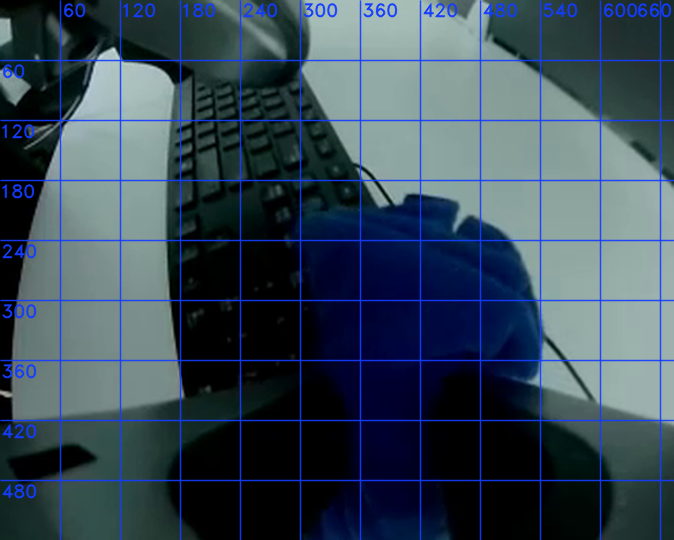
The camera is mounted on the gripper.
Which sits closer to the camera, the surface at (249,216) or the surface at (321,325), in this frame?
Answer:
the surface at (321,325)
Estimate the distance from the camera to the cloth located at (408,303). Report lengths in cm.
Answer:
9.0 centimeters
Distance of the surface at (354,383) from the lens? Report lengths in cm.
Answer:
9.1 centimeters
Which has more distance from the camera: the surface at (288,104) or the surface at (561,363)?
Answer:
the surface at (288,104)
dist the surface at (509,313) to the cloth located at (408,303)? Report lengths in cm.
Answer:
3.5 centimeters
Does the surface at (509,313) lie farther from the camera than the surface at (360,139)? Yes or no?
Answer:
no
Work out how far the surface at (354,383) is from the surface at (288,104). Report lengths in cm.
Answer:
23.2 centimeters
